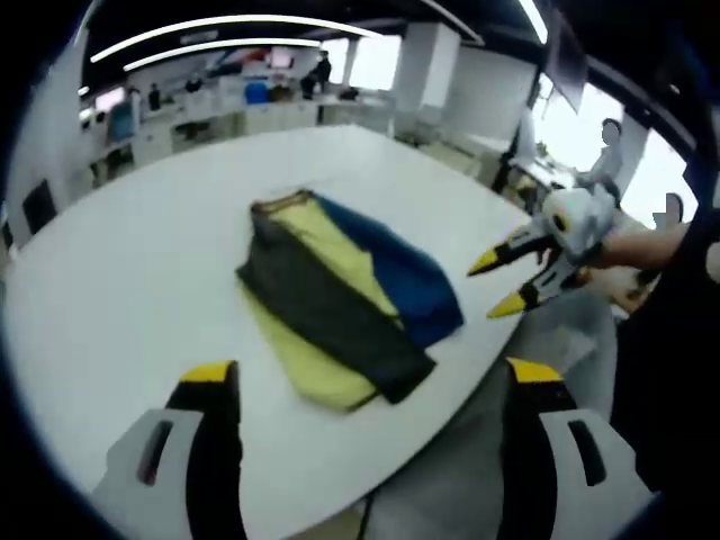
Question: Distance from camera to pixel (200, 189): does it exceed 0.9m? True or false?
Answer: false

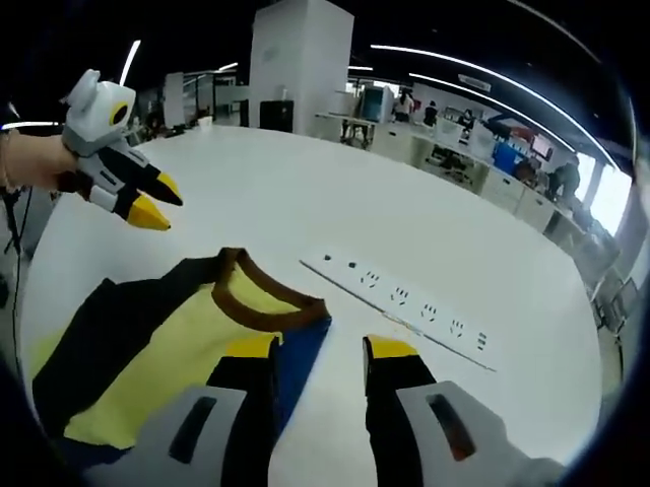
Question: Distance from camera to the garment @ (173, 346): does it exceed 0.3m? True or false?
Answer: false

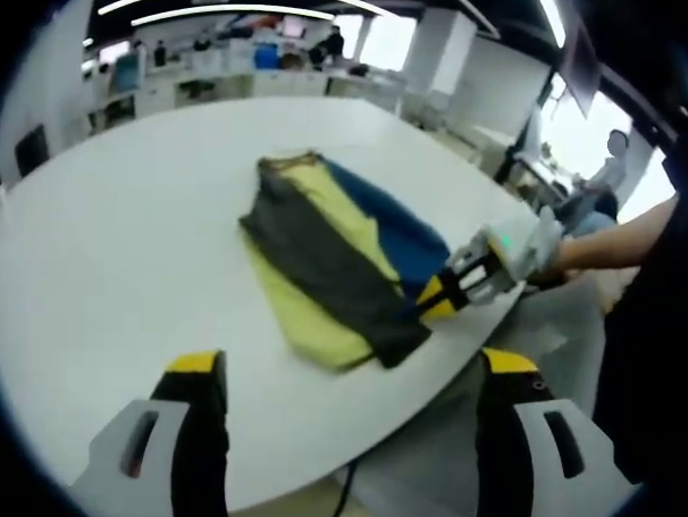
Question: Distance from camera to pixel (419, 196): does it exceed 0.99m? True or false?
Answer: false

